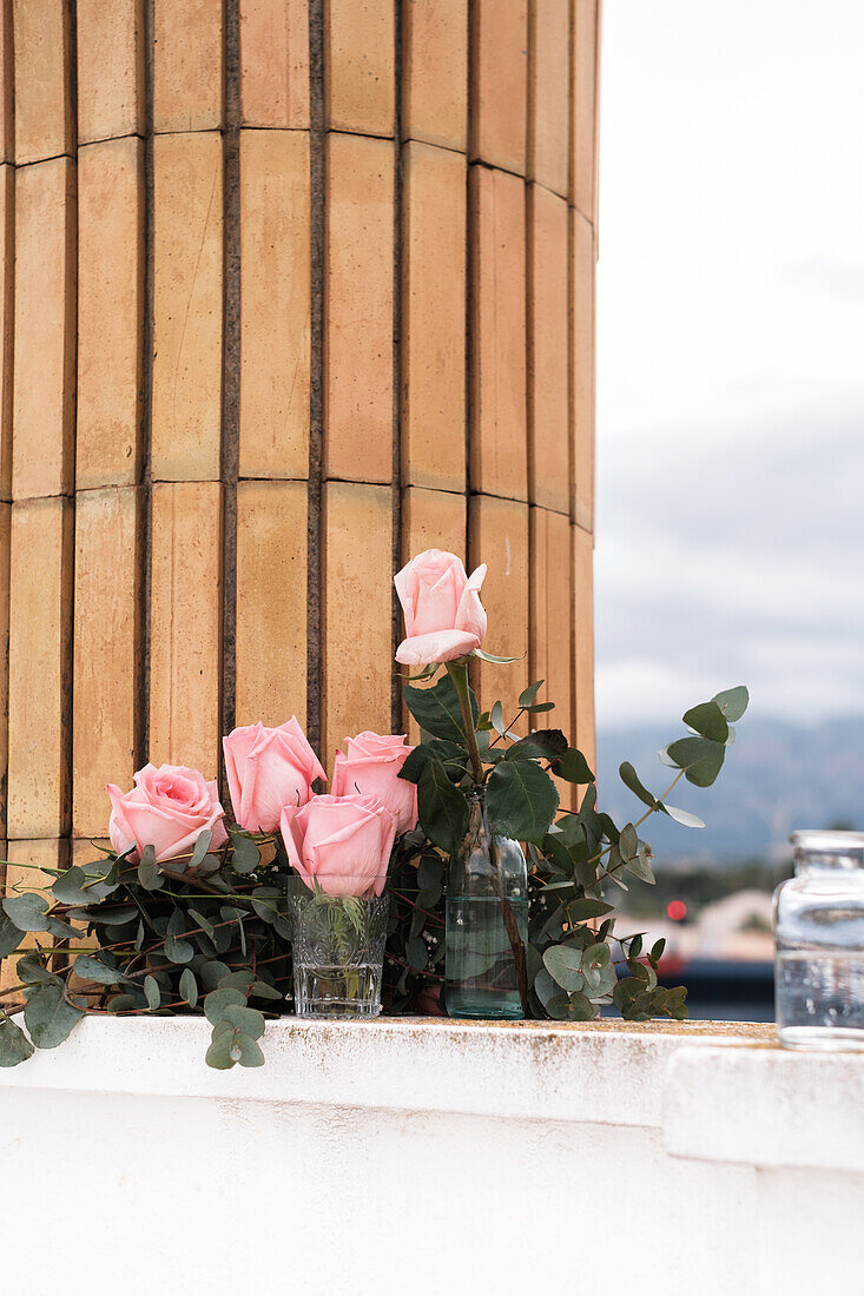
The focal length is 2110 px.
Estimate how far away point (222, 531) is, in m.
1.483
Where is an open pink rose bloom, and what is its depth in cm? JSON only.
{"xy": [165, 812], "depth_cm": 133.9}
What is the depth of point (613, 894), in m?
1.425
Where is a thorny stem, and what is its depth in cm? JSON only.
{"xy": [466, 712], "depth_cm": 134.6}
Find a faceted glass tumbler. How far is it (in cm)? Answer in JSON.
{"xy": [337, 953], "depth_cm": 132.2}
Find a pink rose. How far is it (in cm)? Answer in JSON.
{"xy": [439, 608], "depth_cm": 131.2}
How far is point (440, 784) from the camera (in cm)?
134.0
